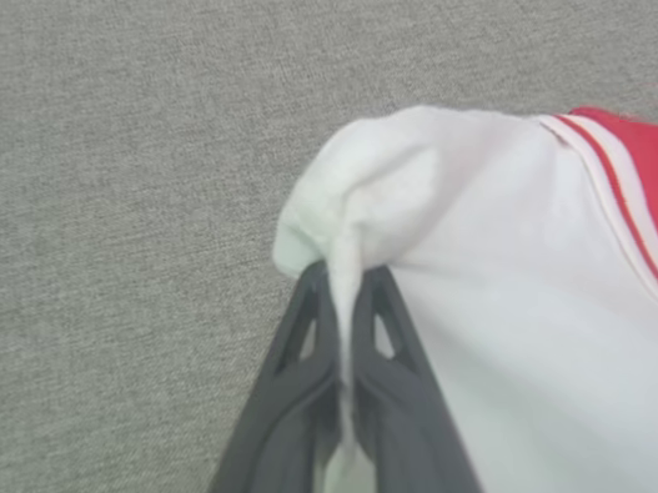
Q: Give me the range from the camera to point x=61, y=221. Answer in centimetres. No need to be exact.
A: 19 cm.
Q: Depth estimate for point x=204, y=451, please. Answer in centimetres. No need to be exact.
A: 16 cm.
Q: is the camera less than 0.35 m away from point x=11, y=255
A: Yes.
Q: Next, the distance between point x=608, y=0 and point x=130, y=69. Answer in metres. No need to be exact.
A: 0.19 m.
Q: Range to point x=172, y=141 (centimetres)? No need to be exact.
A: 20 cm.
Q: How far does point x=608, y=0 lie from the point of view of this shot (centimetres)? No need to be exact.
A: 24 cm.
